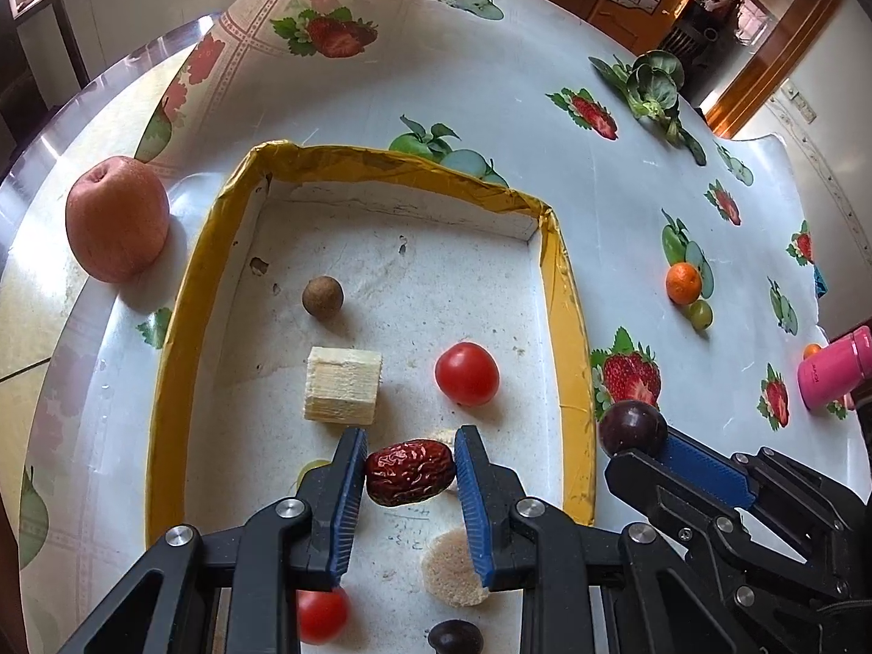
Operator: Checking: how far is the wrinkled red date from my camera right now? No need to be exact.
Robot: About 10 cm.
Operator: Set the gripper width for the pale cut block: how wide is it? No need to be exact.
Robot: About 3 cm.
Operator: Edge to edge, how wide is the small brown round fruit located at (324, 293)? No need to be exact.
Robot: About 2 cm.
